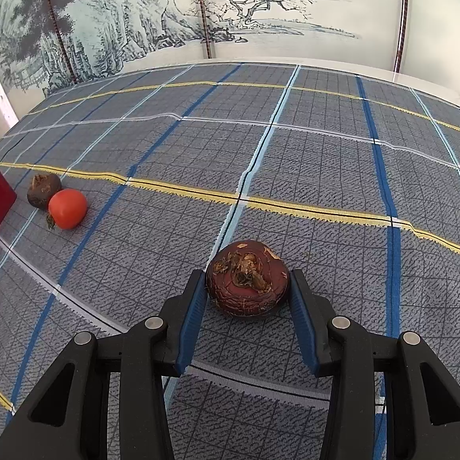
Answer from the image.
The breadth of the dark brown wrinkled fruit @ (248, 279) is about 0.038 m.
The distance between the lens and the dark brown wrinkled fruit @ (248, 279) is 0.106 m.
